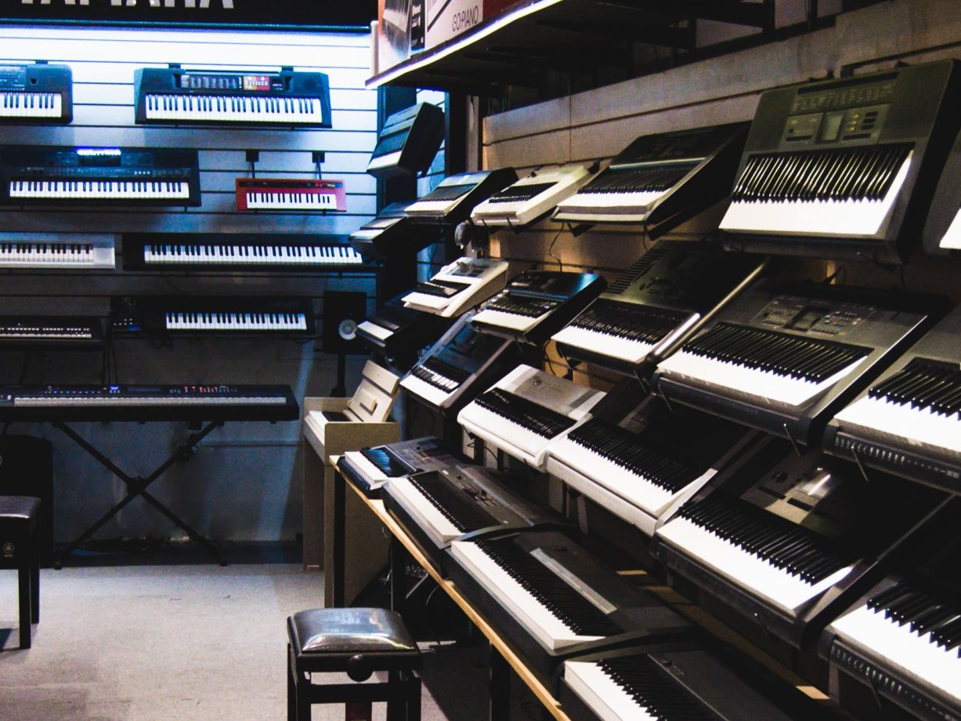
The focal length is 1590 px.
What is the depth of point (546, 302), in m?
4.59
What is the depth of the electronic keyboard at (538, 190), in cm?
469.5
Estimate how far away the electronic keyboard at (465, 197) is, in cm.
565.2
